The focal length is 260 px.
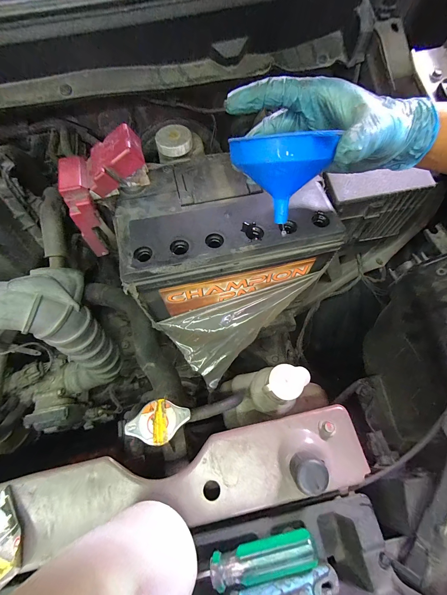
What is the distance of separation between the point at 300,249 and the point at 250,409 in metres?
0.222

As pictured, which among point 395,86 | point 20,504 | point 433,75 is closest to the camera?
point 20,504

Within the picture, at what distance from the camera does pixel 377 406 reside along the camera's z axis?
350 millimetres

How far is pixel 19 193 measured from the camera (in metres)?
0.289

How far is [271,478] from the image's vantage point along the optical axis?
24.5 cm

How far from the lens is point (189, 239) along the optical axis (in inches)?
11.38

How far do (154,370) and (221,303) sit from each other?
0.132m

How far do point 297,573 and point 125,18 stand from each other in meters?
0.564

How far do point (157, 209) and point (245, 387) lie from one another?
0.878ft

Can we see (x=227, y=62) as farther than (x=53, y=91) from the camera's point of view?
Yes

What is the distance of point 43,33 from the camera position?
0.918 ft

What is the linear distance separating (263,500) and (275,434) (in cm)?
5.6

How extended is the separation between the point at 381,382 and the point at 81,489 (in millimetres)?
374

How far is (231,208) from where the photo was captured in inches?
12.10

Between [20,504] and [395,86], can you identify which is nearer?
[20,504]

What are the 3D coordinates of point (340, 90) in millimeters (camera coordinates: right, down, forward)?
(95, -168, 211)

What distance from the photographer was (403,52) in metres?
0.417

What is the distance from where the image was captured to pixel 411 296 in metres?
0.311

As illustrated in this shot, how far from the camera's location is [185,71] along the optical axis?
371mm

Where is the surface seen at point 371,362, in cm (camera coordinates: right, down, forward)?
(21.6, 9.6, 38.0)

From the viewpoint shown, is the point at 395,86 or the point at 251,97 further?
the point at 395,86

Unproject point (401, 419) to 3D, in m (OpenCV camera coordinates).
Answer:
(0.226, 0.155, 0.329)

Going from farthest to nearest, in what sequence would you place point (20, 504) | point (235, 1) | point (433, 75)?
point (433, 75), point (235, 1), point (20, 504)
